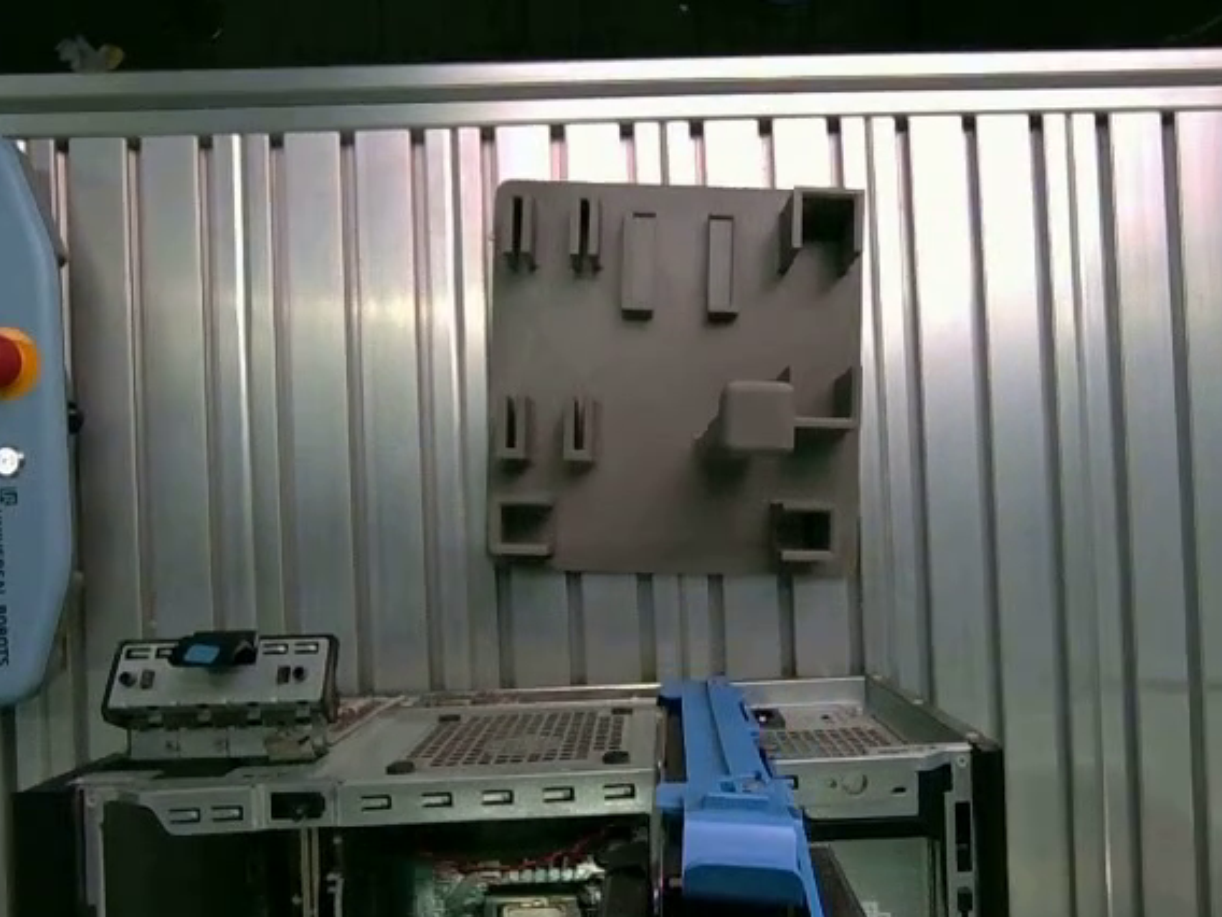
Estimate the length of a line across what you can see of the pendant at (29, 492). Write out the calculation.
Actual size: about 26.8 cm
Endpoints: (29, 175), (29, 696)
Size in the image = 696 - 175 = 521 px
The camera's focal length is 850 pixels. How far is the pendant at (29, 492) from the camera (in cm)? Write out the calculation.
Distance = focal length * actual size / size in the image = 850 * 26.8 / 521 = 43.7 cm
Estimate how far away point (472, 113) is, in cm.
47.7
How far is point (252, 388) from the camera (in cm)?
47.3
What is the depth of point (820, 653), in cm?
48.2
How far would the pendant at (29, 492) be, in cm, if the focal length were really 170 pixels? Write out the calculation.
Distance = focal length * actual size / size in the image = 170 * 26.8 / 521 = 8.7 cm
